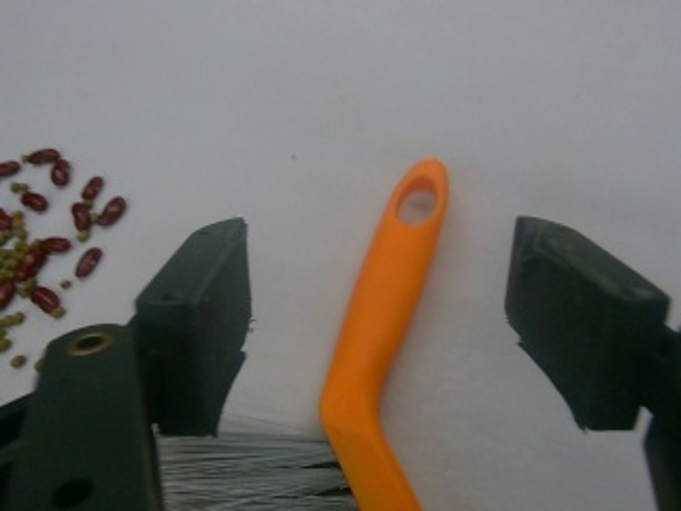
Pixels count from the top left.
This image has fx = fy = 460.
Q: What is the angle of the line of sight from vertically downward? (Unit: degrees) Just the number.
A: 31
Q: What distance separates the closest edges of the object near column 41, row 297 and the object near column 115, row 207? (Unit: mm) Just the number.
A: 35
